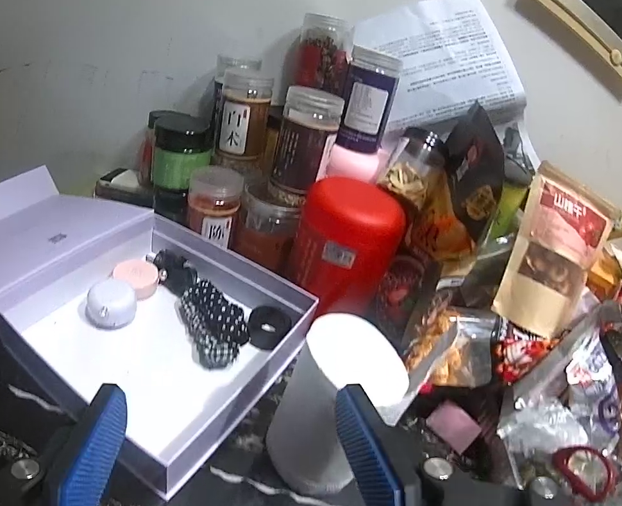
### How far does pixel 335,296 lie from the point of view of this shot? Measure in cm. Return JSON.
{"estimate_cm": 39.2}

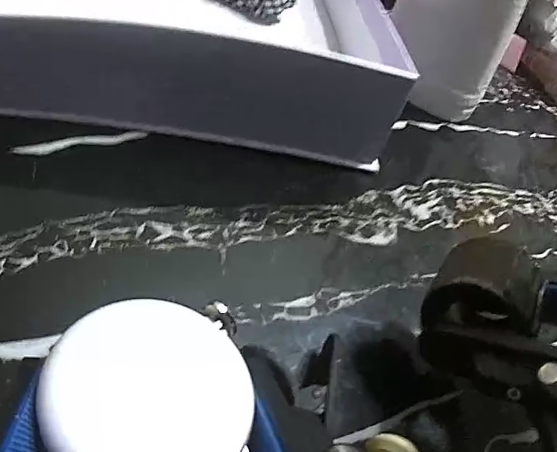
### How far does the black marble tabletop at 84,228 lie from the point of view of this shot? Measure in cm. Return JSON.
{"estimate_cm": 17.2}

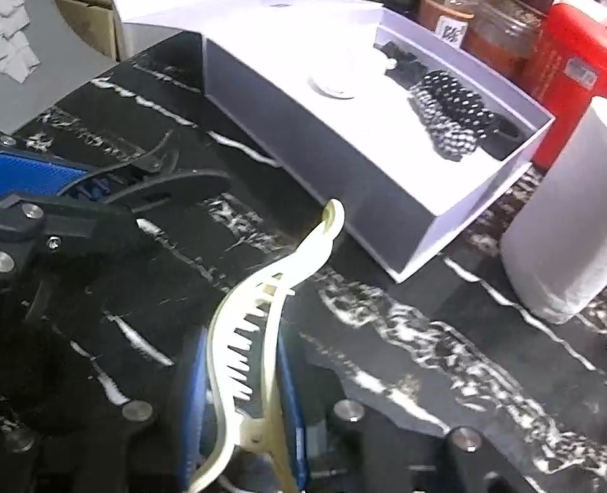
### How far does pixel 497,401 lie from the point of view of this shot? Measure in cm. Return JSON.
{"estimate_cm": 20.3}

